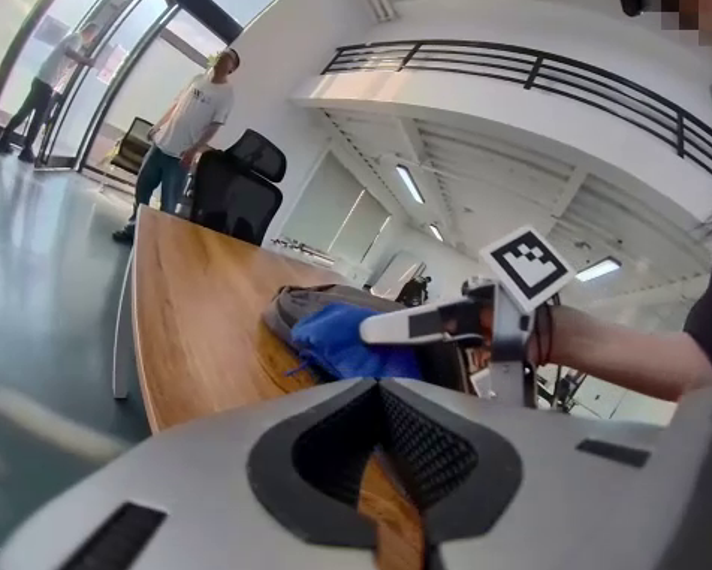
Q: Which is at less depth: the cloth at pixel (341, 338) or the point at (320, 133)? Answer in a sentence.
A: Out of the cloth at pixel (341, 338) and the point at (320, 133), closest to the camera is the cloth at pixel (341, 338).
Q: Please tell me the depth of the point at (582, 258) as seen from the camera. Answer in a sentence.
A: The z-distance from the camera to the point at (582, 258) is 8.2 ft.
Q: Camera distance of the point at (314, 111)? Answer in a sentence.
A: The point at (314, 111) lies at roughly 10.5 ft from the camera.
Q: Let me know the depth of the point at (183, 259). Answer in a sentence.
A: Seen from the camera, the point at (183, 259) lies at a depth of 1.4 ft.
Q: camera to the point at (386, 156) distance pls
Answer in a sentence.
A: Seen from the camera, the point at (386, 156) lies at a depth of 11.8 ft.
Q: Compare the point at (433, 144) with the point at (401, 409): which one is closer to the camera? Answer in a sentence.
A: Comparing the point at (433, 144) with the point at (401, 409), the nearer to the camera is the point at (401, 409).
